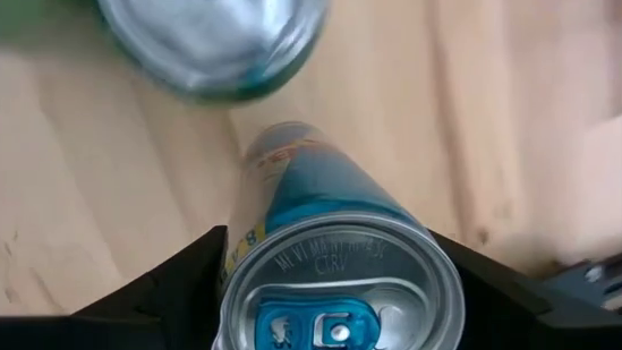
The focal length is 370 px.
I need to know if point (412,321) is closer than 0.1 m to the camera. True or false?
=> true
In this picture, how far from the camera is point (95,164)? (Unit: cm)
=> 19.8 cm
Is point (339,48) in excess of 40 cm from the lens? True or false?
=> false
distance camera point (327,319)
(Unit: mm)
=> 68 mm
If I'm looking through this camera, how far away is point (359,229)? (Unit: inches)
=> 2.7 in
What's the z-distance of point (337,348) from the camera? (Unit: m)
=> 0.069 m
